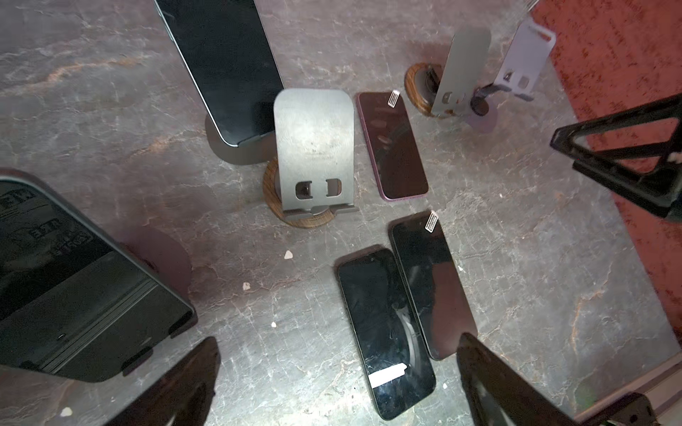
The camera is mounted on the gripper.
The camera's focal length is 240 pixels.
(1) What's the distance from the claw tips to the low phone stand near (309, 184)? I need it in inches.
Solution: 5.7 inches
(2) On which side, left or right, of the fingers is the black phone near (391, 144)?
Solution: Right
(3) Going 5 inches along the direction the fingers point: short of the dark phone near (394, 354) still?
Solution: No
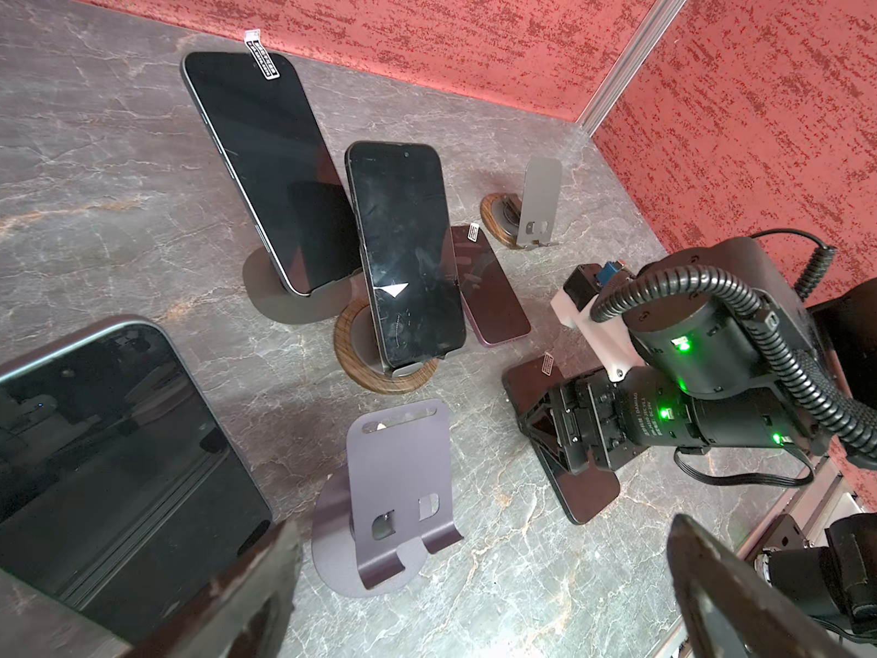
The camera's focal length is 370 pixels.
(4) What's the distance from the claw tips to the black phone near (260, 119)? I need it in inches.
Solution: 10.8 inches
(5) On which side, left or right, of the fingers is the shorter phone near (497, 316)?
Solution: Right
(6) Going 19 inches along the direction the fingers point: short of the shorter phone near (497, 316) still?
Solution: No
